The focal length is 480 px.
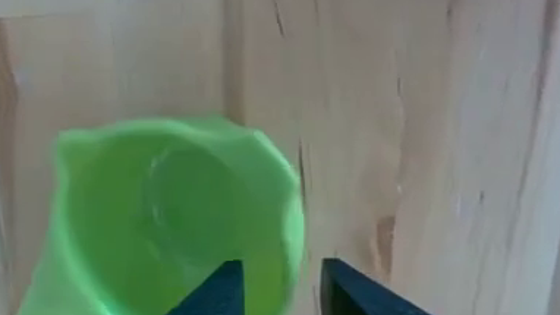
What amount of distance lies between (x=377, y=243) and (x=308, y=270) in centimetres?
2.3

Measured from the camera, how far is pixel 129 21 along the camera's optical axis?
0.140m

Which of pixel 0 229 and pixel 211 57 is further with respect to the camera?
pixel 0 229

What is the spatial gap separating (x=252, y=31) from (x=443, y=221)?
3.02 inches

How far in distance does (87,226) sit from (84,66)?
4.9 centimetres

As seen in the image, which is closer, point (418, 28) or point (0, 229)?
point (418, 28)

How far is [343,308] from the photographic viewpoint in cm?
8.7

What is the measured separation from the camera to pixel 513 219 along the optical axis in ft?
0.449

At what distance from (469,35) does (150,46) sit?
0.288 feet

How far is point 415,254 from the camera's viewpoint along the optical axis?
0.469ft

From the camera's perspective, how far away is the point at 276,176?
0.134 metres

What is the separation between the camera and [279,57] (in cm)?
13.7

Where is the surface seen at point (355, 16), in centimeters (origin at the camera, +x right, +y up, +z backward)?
(2.0, 3.7, -13.2)

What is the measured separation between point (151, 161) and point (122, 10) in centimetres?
4.5

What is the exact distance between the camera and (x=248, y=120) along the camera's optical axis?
0.141 metres

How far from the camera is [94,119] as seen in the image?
14.8 centimetres

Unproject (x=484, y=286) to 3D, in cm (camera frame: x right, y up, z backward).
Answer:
(6.0, -3.8, -14.2)

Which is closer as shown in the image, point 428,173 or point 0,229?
point 428,173

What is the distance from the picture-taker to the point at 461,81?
0.131 meters

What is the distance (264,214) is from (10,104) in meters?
0.092

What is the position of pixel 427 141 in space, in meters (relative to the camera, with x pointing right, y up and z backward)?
(0.040, 0.004, -0.136)
